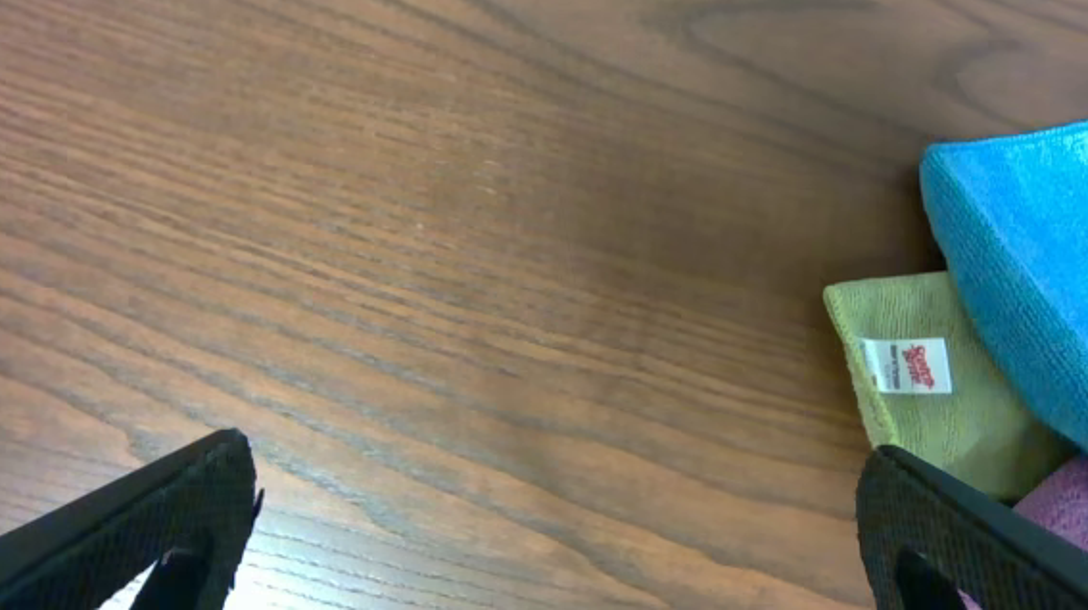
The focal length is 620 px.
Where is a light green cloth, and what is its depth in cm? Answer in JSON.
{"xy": [969, 428], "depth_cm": 23.9}
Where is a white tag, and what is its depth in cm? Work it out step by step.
Pixel: (910, 367)
Opposite edges: (904, 340), (904, 392)
Size in pixels = 392 − 340 = 52 px
Physical size ≈ 2.0 cm
Distance = focal length × physical size / size in pixels = 620 × 2.0 / 52 = 23.8 cm
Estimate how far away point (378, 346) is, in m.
0.246
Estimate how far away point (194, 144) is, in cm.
25.9
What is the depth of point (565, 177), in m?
0.268
